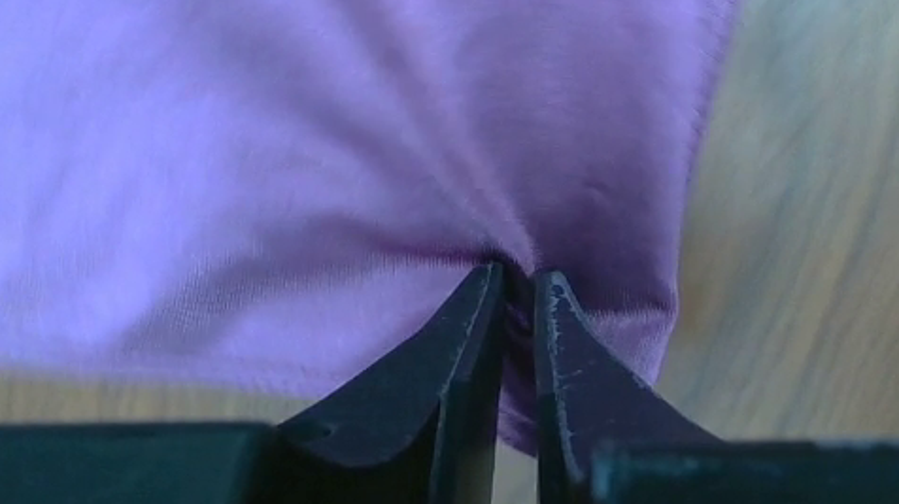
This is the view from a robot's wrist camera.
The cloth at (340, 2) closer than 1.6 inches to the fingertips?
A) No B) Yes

A

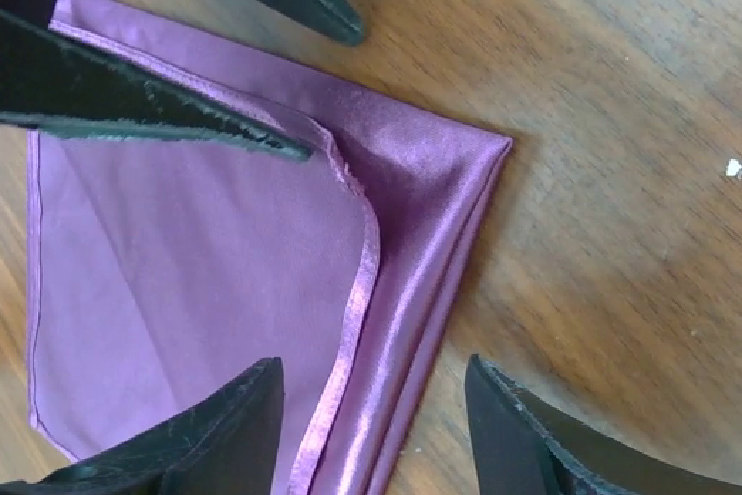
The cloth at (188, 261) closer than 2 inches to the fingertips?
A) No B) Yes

A

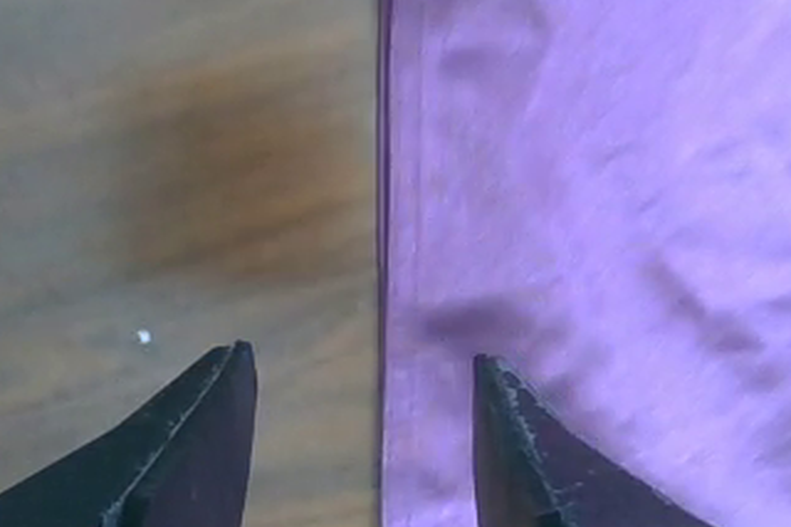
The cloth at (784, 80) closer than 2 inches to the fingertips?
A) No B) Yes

A

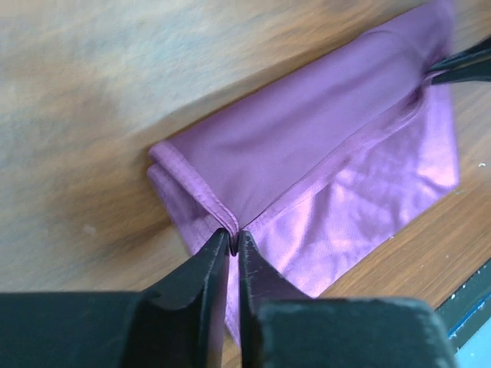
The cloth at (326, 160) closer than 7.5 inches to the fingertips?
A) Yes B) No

A

